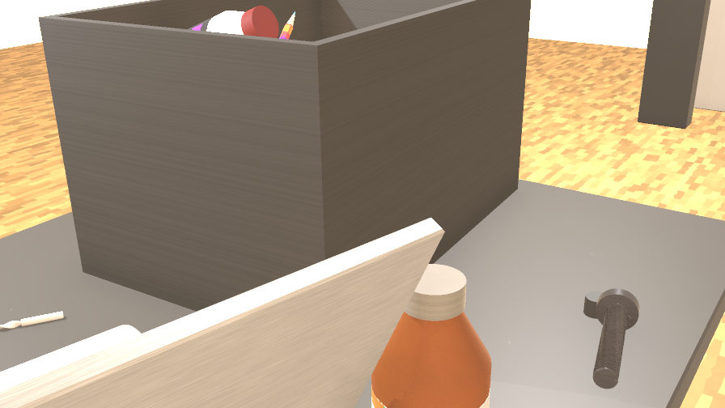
depth reading for the bolt at 616,321:
21 inches.
viewer distance to the bottle at 434,350:
13 inches.
the bolt at 616,321 distance from the bottle at 434,350:
10 inches.
point 8,325 depth estimate:
22 inches.
closest between point 458,356 and point 0,384:
Point 458,356.
